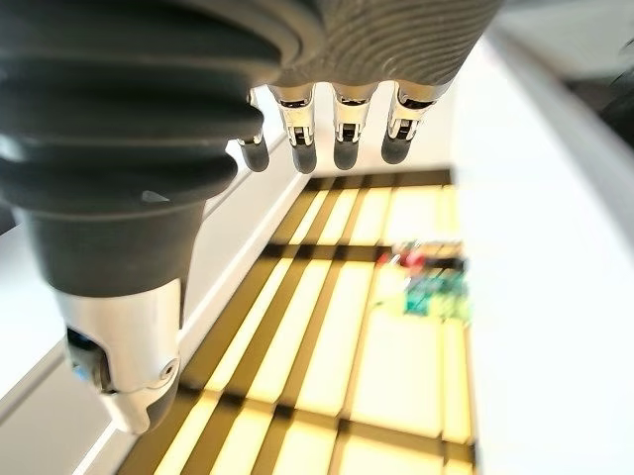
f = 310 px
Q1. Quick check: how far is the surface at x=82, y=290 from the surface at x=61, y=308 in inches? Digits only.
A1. 0.4

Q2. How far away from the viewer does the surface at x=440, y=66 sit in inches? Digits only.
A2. 3.5

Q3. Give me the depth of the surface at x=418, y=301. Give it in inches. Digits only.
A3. 33.7

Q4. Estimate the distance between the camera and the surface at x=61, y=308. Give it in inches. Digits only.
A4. 2.7

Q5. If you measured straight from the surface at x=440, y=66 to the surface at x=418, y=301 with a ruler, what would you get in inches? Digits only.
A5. 32.9

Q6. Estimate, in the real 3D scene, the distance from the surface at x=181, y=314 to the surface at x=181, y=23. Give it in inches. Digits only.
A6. 2.6

